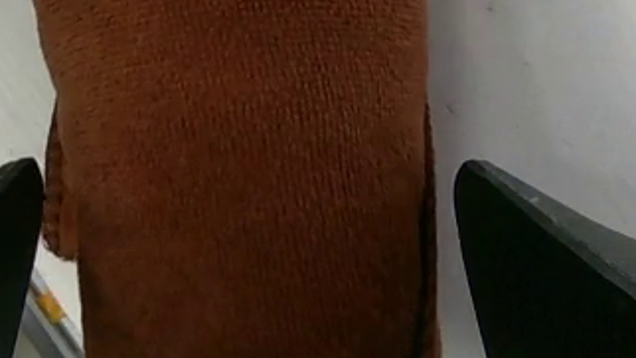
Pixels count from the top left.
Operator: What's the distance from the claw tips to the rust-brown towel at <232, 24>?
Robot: ~0.036m
